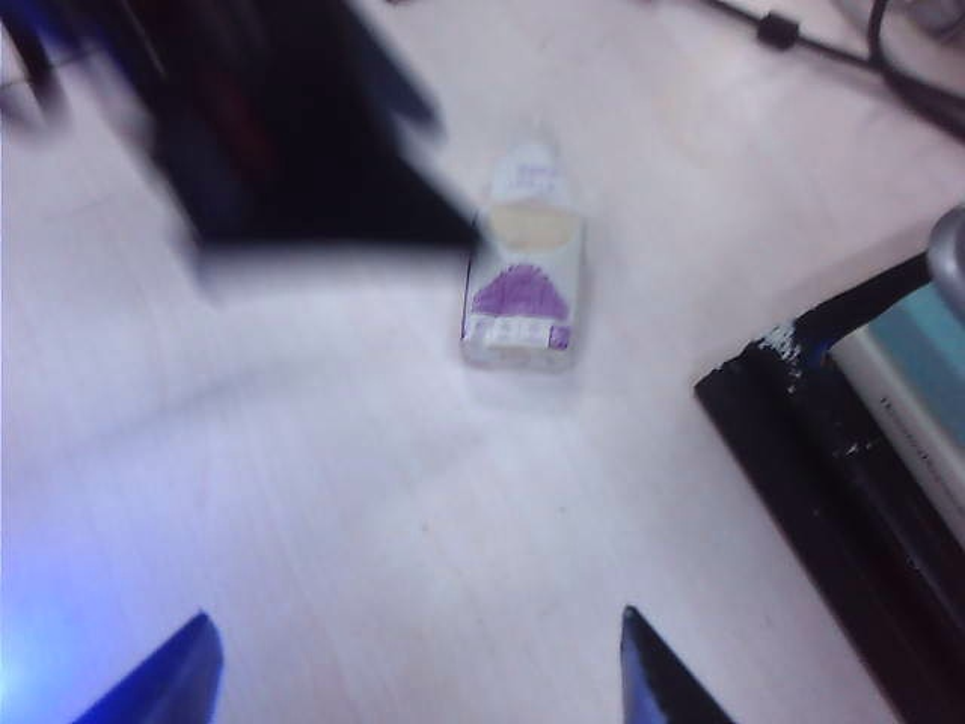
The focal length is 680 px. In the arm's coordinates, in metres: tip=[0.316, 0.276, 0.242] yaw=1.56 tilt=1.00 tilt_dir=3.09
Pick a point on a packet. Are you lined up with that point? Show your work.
Packet: pixel (523, 288)
Spot straight below the gripper: (435, 669)
Error right in the image ≈ 0.030 m
Error up in the image ≈ 0.159 m
Image right, in the arm's axes = (cos(yaw), sin(yaw)) = (cos(1.56), sin(1.56)) = (0.011, 1.000)
Image up, in the arm's axes = (-sin(yaw), cos(yaw)) = (-1.000, 0.011)
Move = error right · image right + error up · image up = 0.030 · (0.011, 1.000) + 0.159 · (-1.000, 0.011) = (-0.159, 0.032) m
Target = tip + move = (0.316, 0.276) + (-0.159, 0.032) = (0.157, 0.308) m
Length of the move = √((-0.159)² + 0.032²) = 0.162 m
Lined up (within 0.02 m)? 0.162 ≥ 0.02, so no
